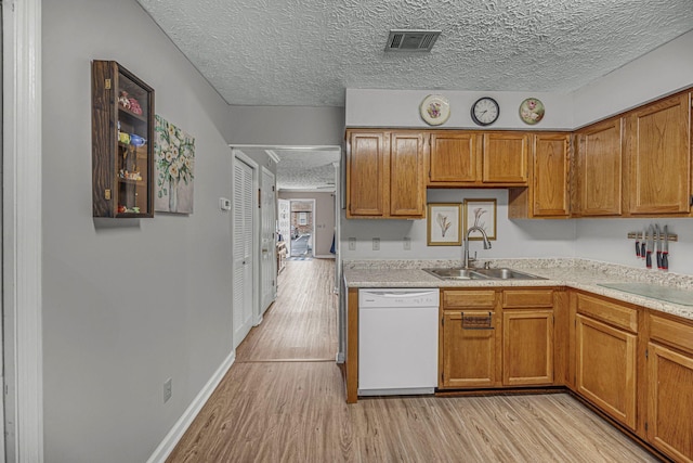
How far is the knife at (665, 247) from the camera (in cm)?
236.3
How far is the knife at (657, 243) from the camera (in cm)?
241.0
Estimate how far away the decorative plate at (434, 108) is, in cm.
280.7
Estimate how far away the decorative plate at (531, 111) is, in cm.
286.7
